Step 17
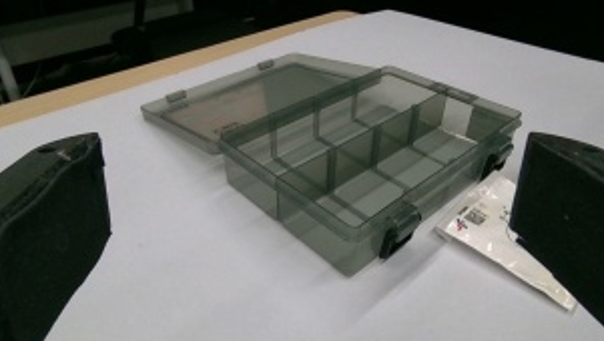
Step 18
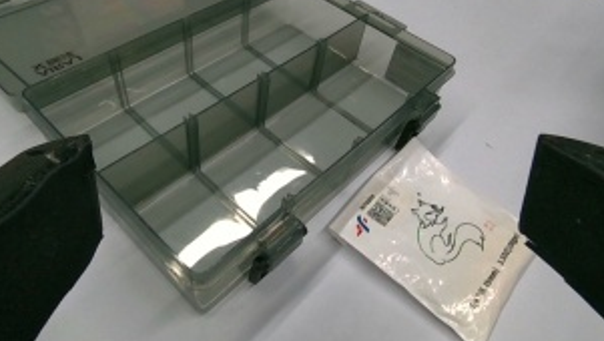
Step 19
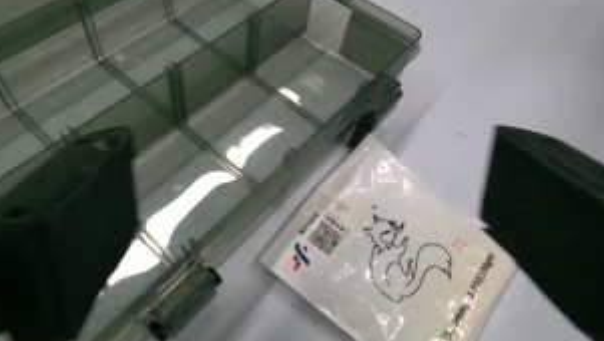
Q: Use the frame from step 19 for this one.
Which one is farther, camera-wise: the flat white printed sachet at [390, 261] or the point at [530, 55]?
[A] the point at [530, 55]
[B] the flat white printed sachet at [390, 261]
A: [A] the point at [530, 55]
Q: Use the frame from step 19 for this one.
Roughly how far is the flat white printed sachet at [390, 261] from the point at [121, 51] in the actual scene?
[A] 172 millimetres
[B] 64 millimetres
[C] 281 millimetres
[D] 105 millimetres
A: [A] 172 millimetres
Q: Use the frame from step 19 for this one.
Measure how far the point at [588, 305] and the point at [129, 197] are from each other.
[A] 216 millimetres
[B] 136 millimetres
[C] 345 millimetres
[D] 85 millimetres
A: [D] 85 millimetres
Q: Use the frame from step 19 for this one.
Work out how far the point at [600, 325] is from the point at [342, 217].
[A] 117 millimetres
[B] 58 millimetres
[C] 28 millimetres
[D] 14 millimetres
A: [A] 117 millimetres
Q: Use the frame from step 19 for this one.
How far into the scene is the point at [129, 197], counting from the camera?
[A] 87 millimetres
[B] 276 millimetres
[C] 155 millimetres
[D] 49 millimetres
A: [A] 87 millimetres
